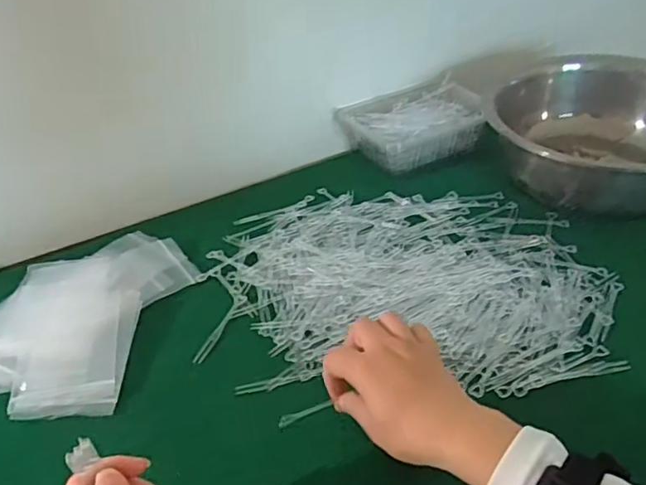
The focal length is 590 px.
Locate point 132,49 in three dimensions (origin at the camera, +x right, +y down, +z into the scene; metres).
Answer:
(-0.306, -0.309, 0.968)

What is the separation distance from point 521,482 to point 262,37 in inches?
33.01

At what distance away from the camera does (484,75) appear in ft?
2.51

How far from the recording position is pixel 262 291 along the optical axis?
1.872ft

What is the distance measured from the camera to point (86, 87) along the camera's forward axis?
0.96 metres

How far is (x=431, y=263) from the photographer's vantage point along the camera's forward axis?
578mm

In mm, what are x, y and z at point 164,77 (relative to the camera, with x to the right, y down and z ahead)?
(-261, -271, 991)

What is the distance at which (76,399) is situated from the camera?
476 millimetres

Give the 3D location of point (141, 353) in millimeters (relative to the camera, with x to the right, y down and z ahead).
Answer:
(-158, 97, 516)

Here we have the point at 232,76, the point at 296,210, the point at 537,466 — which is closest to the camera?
the point at 537,466

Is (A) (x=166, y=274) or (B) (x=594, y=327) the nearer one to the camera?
(B) (x=594, y=327)

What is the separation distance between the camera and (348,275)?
56.6 centimetres

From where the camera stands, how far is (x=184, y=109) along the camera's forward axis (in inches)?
39.74

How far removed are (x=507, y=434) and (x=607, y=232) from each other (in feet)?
1.14

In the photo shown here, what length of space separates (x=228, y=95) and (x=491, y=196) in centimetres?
52.9

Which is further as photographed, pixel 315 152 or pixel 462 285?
pixel 315 152

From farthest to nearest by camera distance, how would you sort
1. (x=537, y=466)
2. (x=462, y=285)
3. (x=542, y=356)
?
(x=462, y=285) > (x=542, y=356) > (x=537, y=466)

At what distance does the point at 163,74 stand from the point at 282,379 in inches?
26.57

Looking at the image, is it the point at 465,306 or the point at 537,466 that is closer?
the point at 537,466

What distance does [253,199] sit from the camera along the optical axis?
713mm

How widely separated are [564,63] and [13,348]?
2.136ft

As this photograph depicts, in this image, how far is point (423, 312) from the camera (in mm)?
528

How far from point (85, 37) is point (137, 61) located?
0.263 feet
